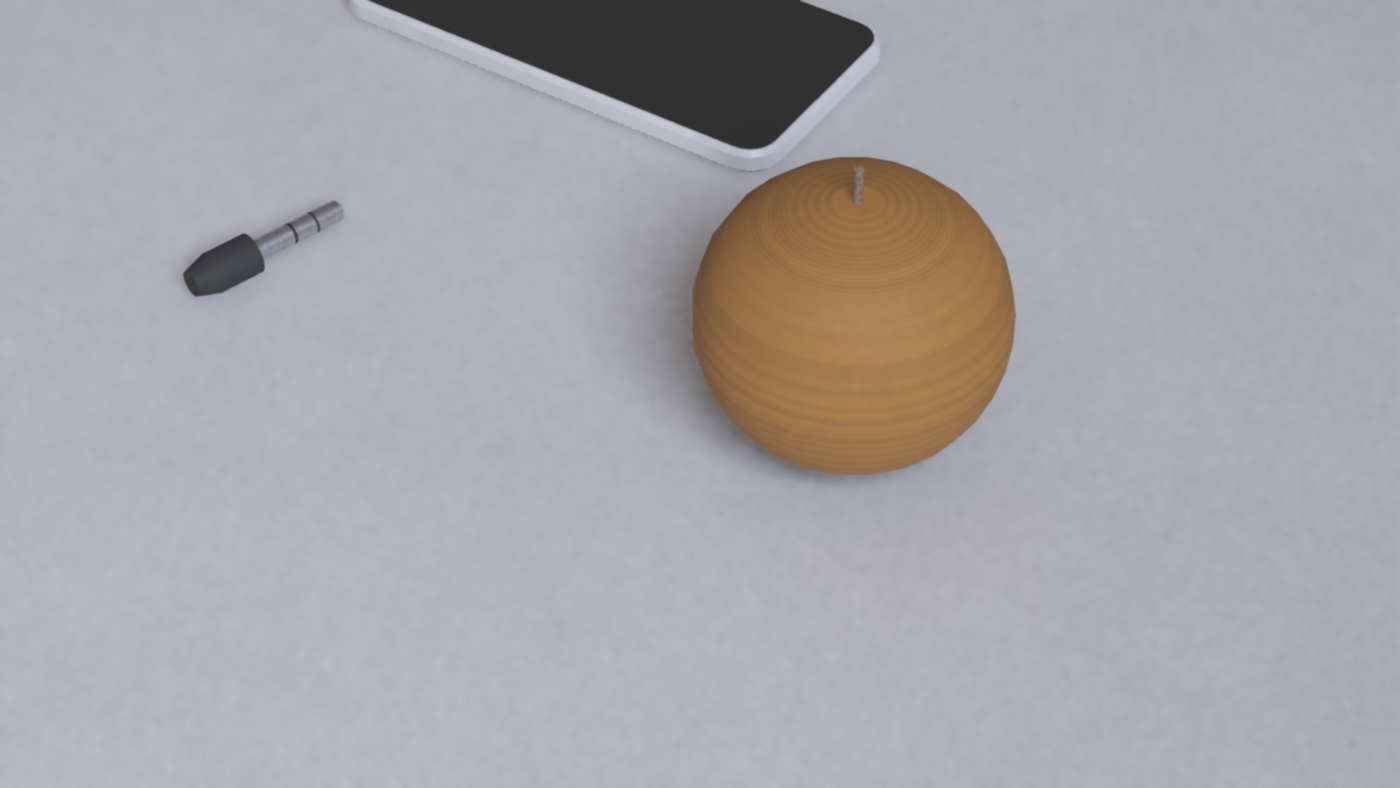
What's the distance from my viewpoint to the plug at pixel (x=252, y=253)?
~784 millimetres
From the camera's viewpoint, is the surface at (x=653, y=52) closer in than the surface at (x=77, y=525)?
No
Could you work out the distance between the surface at (x=535, y=211) and the plug at pixel (x=252, y=253)?
~84 millimetres
The surface at (x=634, y=213) — depth?
~812 millimetres
The surface at (x=653, y=52) and the surface at (x=634, y=213): distance?
~68 millimetres
Checking: how far is the surface at (x=535, y=211) from my camera right now?
~812 millimetres
Between the surface at (x=42, y=161) and the surface at (x=778, y=331), which is further from where the shot was taken?
The surface at (x=42, y=161)
How far does the surface at (x=77, y=525) sit from the surface at (x=42, y=161)?
~154 millimetres
